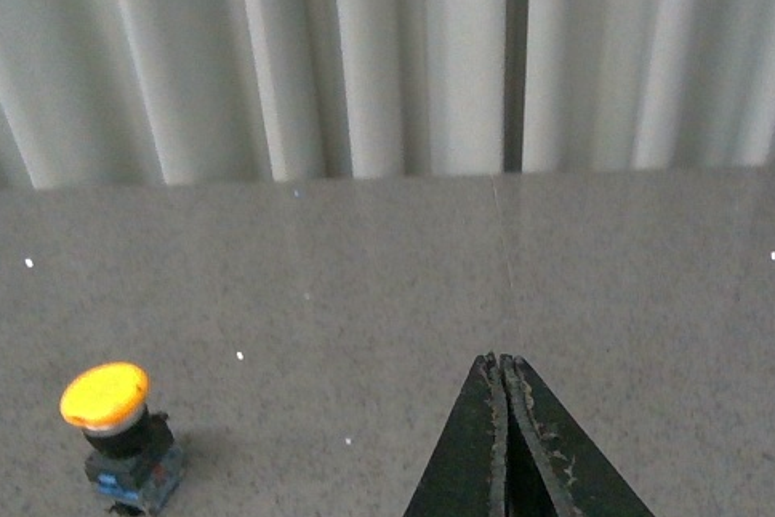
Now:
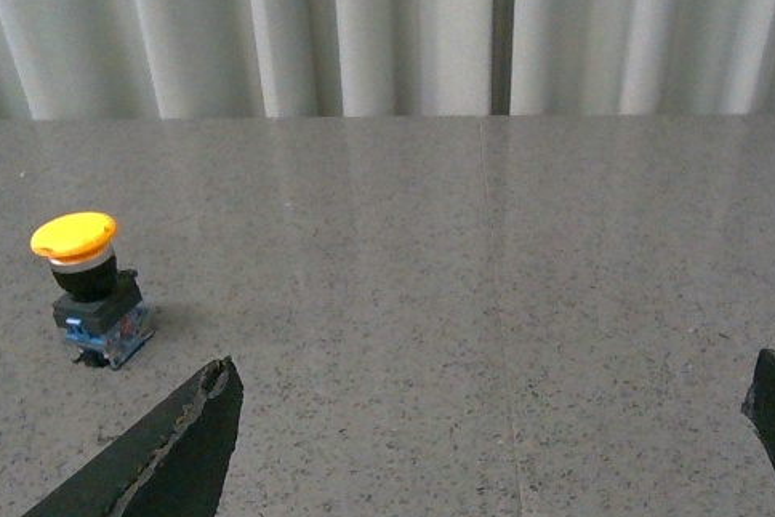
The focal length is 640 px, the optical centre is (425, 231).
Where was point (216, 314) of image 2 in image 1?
[249, 443]
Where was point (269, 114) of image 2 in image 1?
[277, 176]
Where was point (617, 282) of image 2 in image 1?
[653, 389]
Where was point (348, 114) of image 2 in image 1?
[358, 175]
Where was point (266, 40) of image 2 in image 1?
[273, 104]
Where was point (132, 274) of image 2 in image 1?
[163, 418]
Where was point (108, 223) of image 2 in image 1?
[139, 380]
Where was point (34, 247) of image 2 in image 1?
[65, 412]
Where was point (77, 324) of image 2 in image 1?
[111, 481]
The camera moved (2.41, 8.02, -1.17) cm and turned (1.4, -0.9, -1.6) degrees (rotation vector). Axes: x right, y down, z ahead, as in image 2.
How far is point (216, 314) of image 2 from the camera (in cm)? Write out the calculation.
In image 1: (249, 443)
Lens distortion: small
Corrected for the turn = (249, 443) rotated by (-1.4, 0.9, 1.6) degrees = (252, 455)
Parallax in y = 455 - 314 = 141 px
Pixels from centre = 455 - 231 = 224 px
Depth = (focal length * move down - pixels from centre * move ahead) / parallax = (640 * 8.02 - 224 * (-1.17)) / 141 = (5132.8 - (-262.08)) / 141 = 5394.88 / 141 = 38.3 cm
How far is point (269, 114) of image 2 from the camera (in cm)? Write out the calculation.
In image 1: (277, 176)
Lens distortion: small
Corrected for the turn = (277, 176) rotated by (-1.4, 0.9, 1.6) degrees = (289, 188)
Parallax in y = 188 - 114 = 74 px
Pixels from centre = 188 - 231 = -43 px
Depth = (focal length * move down - pixels from centre * move ahead) / parallax = (640 * 8.02 - (-43) * (-1.17)) / 74 = (5132.8 - 50.31) / 74 = 5082.49 / 74 = 68.7 cm
